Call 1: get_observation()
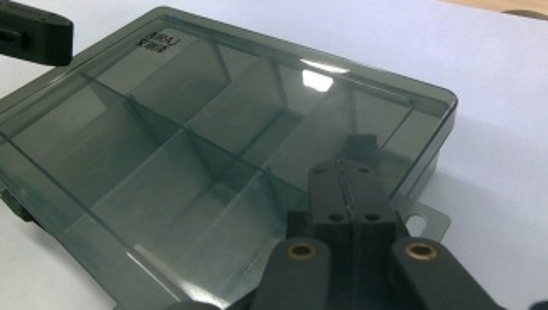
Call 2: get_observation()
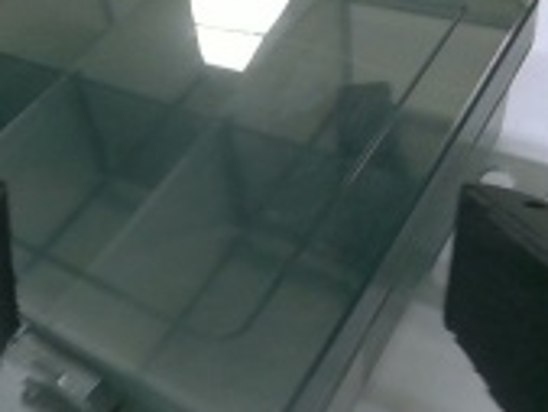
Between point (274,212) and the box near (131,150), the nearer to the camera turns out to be point (274,212).
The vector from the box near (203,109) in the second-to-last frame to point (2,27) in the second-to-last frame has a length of eleven centimetres.
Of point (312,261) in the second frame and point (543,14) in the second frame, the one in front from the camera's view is point (312,261) in the second frame.
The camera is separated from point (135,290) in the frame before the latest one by twelve centimetres.
